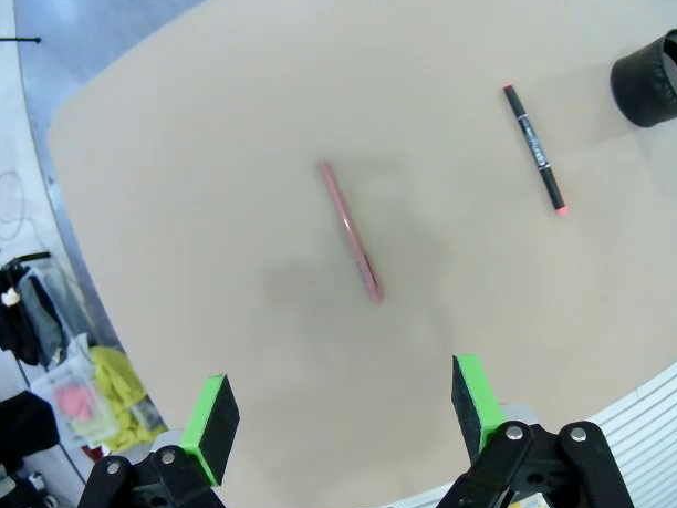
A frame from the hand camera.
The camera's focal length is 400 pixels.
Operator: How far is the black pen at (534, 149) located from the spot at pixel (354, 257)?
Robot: 20.6cm
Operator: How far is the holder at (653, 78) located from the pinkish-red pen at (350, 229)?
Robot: 33.4cm
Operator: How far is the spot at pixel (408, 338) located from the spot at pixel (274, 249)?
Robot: 15.8cm
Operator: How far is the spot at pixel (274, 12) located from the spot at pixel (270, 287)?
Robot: 28.6cm
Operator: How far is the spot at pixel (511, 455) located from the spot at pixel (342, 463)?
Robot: 37.5cm
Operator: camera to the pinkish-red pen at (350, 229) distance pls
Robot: 37.8cm
